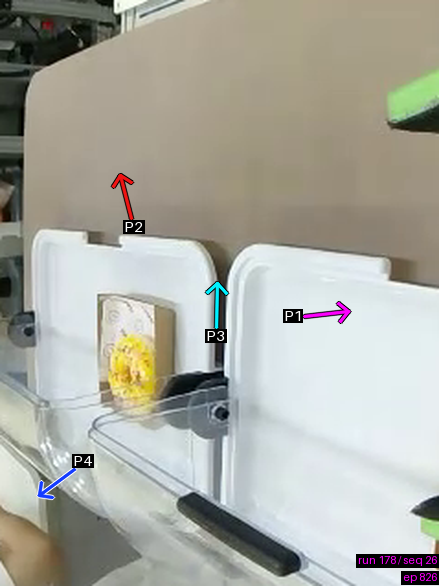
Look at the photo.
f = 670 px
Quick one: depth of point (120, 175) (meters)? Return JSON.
{"estimate_m": 0.816}
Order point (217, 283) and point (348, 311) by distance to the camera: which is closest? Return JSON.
{"estimate": "point (348, 311)"}
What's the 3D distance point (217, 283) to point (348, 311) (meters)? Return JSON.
{"estimate_m": 0.154}
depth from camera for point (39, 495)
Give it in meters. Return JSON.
{"estimate_m": 1.172}
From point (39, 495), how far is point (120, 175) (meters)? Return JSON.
{"estimate_m": 0.666}
